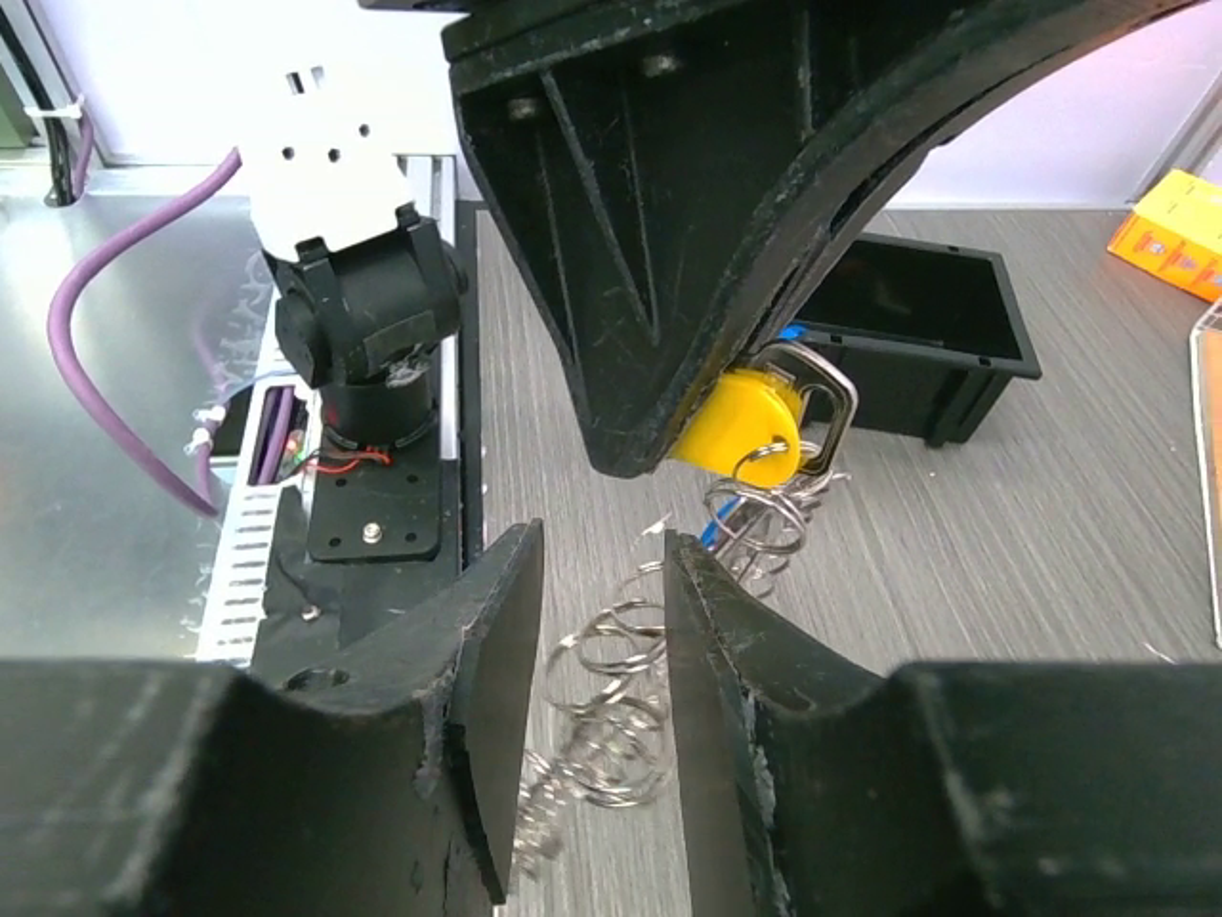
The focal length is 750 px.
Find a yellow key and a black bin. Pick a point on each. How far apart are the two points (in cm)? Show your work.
Yellow key: pixel (753, 409), depth ~ 13.4 cm
Black bin: pixel (919, 319), depth ~ 54.4 cm
Offset across the image ~ 21.9 cm
Depth offset = 54.4 - 13.4 = 41.0 cm
Straight-line distance = sqrt(offset across the image**2 + depth offset**2) = sqrt(21.9**2 + 41.0**2) = 46.5 cm
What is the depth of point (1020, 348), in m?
0.45
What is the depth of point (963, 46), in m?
0.07
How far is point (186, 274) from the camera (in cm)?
53.5
